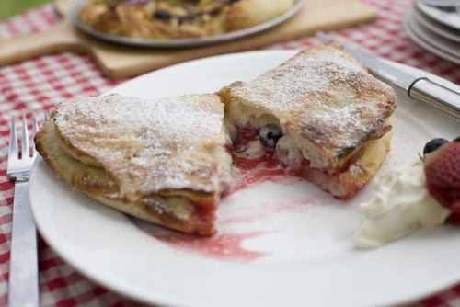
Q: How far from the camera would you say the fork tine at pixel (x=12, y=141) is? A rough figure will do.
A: about 579 millimeters
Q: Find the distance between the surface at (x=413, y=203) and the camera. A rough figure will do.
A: about 464 millimeters
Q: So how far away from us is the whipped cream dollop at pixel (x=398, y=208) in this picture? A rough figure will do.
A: about 467 millimeters
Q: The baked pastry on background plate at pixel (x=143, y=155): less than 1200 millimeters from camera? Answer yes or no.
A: yes
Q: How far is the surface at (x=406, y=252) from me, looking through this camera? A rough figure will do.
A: about 453 millimeters
